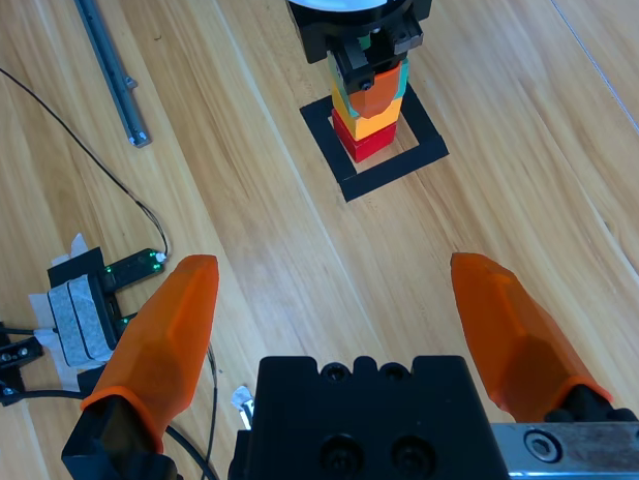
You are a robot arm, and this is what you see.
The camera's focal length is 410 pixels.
please estimate depth for point (x=6, y=355)
Give it in centimetres. Number only.
35.5
Estimate the distance from the camera to point (x=127, y=84). Give it in centimetres. Number only.
39.5
Depth of point (x=555, y=91) from the viewer in centimetres? Number only.
36.5
Let me check the distance from point (x=6, y=355) to point (x=576, y=468). Give it in centimetres. Number only.
43.6
How far away does point (x=543, y=396) sit from the point where this was shot in centimetres? Number only.
9.5
Give the depth of point (x=543, y=261) relative to the camera. Give it in centimetres. Number only.
34.3
how much behind point (x=576, y=468) is point (x=26, y=339)
Give it in centimetres. Number only.
29.5
Distance from point (x=543, y=396) to point (x=555, y=91) in centimetres? Number only.
35.7
